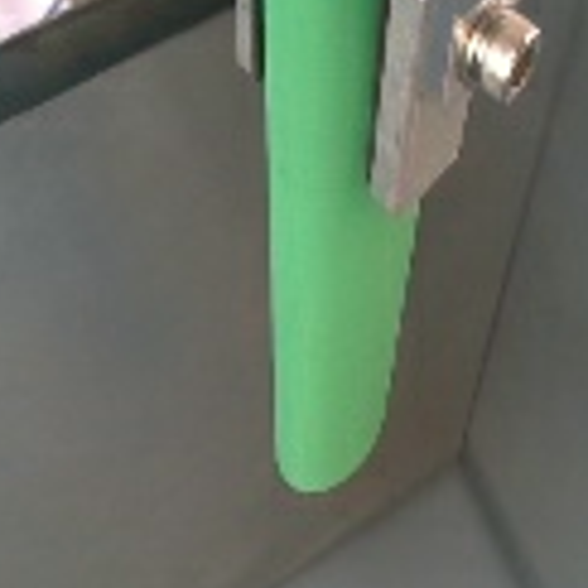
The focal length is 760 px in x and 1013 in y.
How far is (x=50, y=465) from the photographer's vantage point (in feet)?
1.103

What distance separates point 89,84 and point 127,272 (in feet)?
0.207

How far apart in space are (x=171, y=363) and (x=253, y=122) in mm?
90

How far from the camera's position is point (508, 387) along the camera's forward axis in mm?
398

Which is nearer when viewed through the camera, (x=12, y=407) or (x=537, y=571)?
(x=12, y=407)

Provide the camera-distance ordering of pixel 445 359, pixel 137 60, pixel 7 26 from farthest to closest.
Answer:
1. pixel 7 26
2. pixel 445 359
3. pixel 137 60

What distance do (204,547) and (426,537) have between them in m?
0.119

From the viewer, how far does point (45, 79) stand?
35.7cm

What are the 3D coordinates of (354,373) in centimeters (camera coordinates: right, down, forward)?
(1.6, 1.6, 20.3)

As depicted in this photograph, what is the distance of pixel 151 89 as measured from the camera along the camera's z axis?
32.0 cm

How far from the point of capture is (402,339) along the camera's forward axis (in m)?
0.384

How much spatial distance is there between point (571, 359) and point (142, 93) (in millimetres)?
229

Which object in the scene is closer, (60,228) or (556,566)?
(60,228)

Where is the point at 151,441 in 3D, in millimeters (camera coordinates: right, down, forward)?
(-65, 51, 350)

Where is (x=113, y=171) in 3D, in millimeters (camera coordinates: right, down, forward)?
(-77, -40, 322)

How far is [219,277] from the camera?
34.7 centimetres

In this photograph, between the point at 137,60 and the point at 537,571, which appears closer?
the point at 137,60

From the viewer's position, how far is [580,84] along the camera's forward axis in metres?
0.382

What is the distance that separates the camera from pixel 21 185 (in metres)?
0.310

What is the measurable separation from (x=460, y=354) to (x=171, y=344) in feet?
0.502

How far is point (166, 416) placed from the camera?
1.150 feet

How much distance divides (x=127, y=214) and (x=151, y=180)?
15 millimetres

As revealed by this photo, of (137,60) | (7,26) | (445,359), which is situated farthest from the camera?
(7,26)
